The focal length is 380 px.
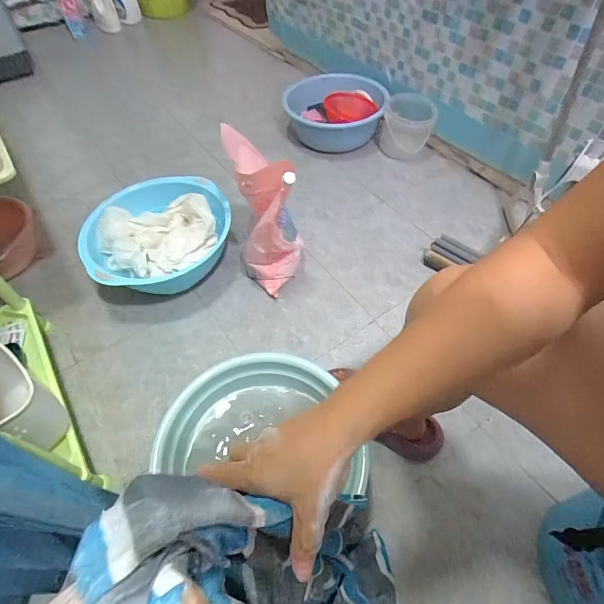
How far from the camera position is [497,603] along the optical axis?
0.578 meters

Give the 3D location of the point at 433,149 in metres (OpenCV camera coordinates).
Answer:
(0.421, -0.487, 1.222)

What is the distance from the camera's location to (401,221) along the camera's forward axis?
1091 mm

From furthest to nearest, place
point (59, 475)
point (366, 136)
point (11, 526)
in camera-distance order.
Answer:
point (366, 136) > point (59, 475) > point (11, 526)

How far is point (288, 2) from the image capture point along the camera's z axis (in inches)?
62.72

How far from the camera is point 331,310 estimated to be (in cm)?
90.0

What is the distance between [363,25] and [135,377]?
4.453 ft

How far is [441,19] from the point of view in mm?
1047

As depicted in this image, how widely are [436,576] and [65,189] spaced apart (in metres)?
1.546

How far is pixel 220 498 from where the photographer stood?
0.223 meters

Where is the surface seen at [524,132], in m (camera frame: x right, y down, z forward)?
(0.587, -0.447, 1.010)

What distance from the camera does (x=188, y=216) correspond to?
98.1 centimetres

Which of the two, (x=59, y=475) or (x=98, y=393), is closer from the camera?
(x=59, y=475)

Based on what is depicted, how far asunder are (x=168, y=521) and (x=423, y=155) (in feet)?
4.174

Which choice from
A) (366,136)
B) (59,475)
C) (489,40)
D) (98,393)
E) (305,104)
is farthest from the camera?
(305,104)

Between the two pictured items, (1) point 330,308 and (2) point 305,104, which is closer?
(1) point 330,308

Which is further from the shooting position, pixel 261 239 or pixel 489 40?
pixel 489 40

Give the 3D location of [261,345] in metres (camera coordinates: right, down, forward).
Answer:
(-0.093, 0.098, 0.865)

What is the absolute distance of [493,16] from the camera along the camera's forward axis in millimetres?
926

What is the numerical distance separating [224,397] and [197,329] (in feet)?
0.803

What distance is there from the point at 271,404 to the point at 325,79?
1.174 metres

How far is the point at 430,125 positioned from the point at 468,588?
1.171 m

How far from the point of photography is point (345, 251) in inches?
40.69
